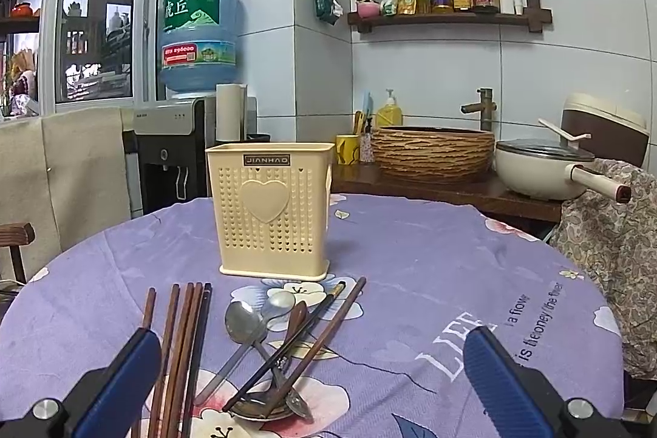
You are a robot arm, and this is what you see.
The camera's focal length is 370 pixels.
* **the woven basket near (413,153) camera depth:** 96.7 cm
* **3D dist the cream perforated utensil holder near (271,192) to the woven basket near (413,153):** 65.3 cm
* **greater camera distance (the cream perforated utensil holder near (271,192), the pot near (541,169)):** the pot
